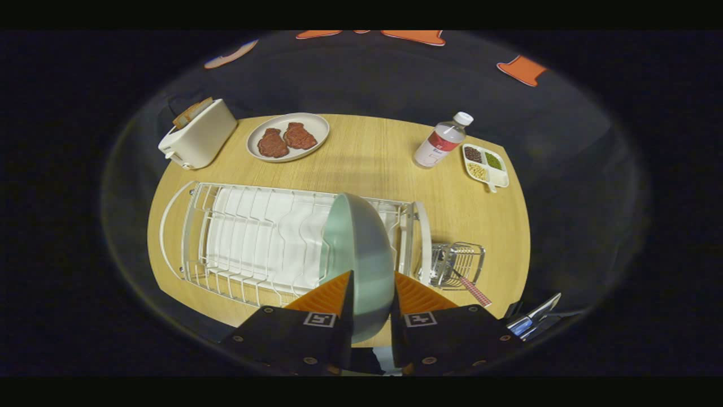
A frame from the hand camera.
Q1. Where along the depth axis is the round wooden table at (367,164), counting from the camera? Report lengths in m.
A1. about 0.332 meters

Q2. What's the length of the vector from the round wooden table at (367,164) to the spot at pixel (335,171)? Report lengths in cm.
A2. about 7.1 centimeters

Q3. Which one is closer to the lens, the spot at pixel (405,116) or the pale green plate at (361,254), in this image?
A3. the pale green plate at (361,254)

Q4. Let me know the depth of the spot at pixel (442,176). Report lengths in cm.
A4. about 35.0 centimeters

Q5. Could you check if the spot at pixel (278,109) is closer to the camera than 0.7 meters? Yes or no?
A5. yes

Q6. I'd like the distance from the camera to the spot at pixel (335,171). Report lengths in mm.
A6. about 316 millimeters

